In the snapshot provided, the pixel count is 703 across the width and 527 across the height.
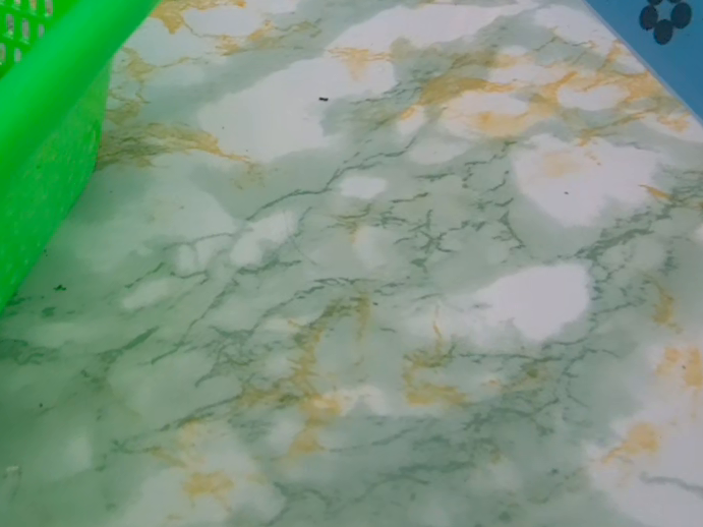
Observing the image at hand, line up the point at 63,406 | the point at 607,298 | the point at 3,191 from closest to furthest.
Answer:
the point at 3,191
the point at 63,406
the point at 607,298

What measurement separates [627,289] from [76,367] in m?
0.175

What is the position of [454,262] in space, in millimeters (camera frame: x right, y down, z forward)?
(30, -1, 244)

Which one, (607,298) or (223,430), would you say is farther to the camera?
(607,298)

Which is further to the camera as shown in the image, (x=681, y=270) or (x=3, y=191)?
(x=681, y=270)

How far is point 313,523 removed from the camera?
183 mm

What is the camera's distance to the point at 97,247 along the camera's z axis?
216mm

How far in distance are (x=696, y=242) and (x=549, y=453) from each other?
0.102m

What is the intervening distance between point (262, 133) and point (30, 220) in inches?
4.21

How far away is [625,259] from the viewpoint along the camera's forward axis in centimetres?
25.9

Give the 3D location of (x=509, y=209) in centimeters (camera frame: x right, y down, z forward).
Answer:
(5.1, -1.9, 26.3)

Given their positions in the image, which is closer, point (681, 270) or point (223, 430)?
point (223, 430)

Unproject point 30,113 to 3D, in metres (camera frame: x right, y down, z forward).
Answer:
(-0.062, -0.027, 0.120)

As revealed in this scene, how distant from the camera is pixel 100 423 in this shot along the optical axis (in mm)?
183

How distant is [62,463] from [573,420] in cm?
14.1

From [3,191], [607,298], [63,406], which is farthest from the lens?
[607,298]

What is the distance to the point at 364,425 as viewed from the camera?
20.2cm

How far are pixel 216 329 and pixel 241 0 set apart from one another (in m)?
0.173

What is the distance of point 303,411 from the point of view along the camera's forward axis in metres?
0.200

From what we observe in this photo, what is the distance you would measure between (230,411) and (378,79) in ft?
0.514

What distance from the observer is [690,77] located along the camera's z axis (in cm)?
39.7

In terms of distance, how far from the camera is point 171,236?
225mm

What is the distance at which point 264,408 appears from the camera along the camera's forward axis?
19.8 cm
